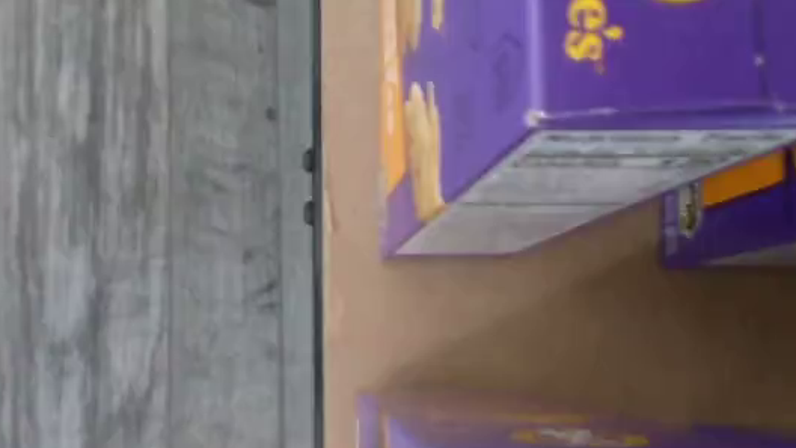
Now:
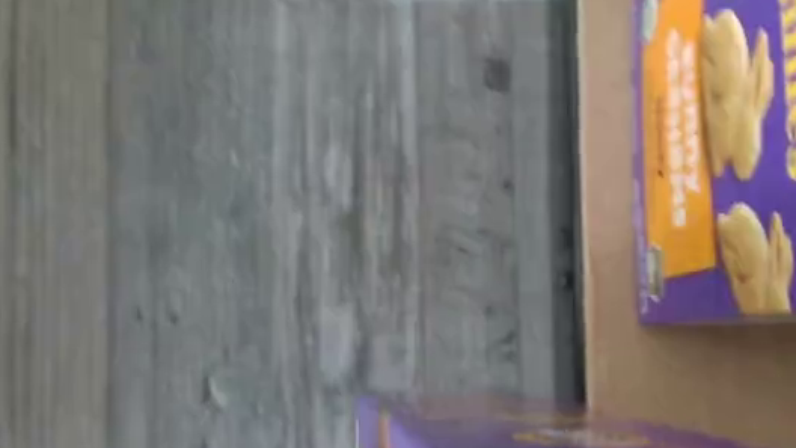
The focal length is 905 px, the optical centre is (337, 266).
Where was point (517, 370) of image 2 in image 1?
[279, 323]
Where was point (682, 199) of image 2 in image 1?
[391, 100]
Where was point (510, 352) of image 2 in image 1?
[270, 303]
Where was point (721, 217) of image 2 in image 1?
[406, 107]
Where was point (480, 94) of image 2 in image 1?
[240, 9]
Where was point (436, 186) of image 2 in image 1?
[187, 113]
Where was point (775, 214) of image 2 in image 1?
[431, 87]
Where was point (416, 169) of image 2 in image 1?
[165, 93]
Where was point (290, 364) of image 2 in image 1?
[9, 317]
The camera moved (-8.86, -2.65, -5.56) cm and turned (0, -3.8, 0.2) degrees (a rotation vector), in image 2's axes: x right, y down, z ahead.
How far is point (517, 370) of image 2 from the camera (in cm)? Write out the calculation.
In image 1: (279, 323)
Lens distortion: small
Corrected for the turn = (279, 323) rotated by (0, 3.8, -0.2) degrees = (339, 323)
Parallax in x = 339 - 517 = -178 px
Pixels from centre = 339 - 337 = 2 px
Depth = (focal length · move right - pixels from centre · move ahead) / parallax = (905 · (-8.86) - 2 · (-5.56)) / (-178) = (-8018.3 - (-11.12)) / (-178) = -8007.18 / (-178) = 45.0 cm
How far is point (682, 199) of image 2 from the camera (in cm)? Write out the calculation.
In image 1: (391, 100)
Lens distortion: small
Corrected for the turn = (391, 100) rotated by (0, 3.8, -0.2) degrees = (451, 99)
Parallax in x = 451 - 682 = -231 px
Pixels from centre = 451 - 337 = 114 px
Depth = (focal length · move right - pixels from centre · move ahead) / parallax = (905 · (-8.86) - 114 · (-5.56)) / (-231) = (-8018.3 - (-633.84)) / (-231) = -7384.46 / (-231) = 32.0 cm
